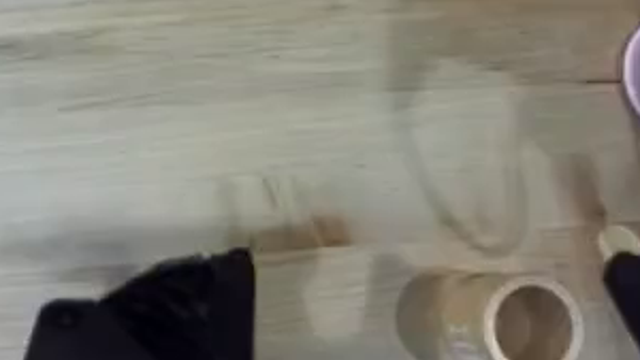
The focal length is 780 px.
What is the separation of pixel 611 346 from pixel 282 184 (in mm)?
225

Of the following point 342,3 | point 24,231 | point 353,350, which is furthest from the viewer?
point 342,3

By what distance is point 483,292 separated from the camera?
43.2cm

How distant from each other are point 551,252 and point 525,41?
13.4 cm

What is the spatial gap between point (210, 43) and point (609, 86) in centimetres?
25.6

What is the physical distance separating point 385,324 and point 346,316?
24mm

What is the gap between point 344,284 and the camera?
45.8 centimetres

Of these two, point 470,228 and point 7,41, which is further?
point 470,228

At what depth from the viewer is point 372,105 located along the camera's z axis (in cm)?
48.0

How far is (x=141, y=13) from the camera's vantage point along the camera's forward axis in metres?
0.46

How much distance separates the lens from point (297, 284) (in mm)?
452

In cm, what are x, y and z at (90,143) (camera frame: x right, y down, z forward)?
(-13.2, -2.1, 43.8)

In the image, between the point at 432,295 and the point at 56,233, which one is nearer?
the point at 56,233

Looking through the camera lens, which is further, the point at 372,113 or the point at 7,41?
the point at 372,113

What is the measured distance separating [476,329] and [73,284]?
0.730 feet

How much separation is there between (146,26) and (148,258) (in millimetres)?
138

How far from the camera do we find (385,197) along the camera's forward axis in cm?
47.2

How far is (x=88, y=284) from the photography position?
1.394ft

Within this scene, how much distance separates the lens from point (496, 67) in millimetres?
501

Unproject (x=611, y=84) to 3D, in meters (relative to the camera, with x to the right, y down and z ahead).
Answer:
(0.185, -0.061, 0.517)

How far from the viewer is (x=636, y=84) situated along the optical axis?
510 mm

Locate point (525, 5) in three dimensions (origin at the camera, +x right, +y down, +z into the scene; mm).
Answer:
(130, -111, 512)

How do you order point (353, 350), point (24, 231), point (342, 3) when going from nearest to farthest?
point (24, 231)
point (353, 350)
point (342, 3)
